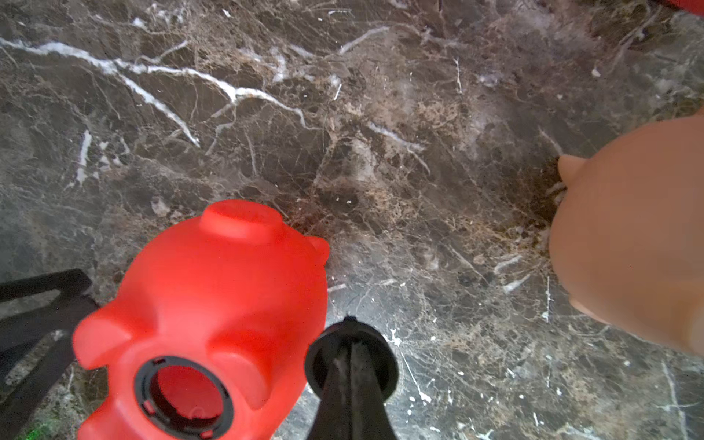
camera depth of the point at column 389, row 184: 19.3 centimetres
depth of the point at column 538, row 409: 19.6 centimetres
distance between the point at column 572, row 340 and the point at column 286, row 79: 29.6 centimetres
